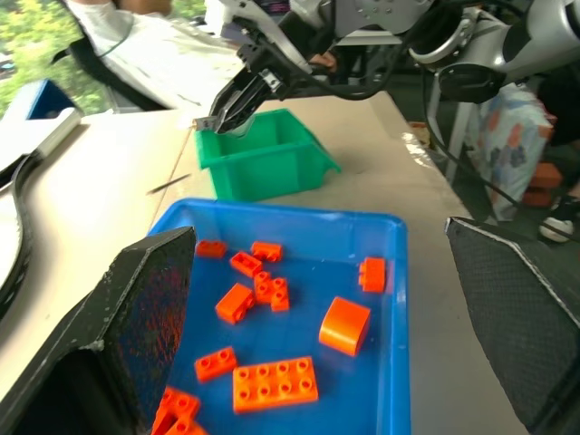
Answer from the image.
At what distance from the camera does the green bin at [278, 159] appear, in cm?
40.2 cm
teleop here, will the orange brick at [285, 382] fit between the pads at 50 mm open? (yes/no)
Yes
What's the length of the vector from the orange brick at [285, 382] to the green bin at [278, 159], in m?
0.238 m
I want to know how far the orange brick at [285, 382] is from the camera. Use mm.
248 mm
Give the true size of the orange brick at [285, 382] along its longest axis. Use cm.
5.8 cm
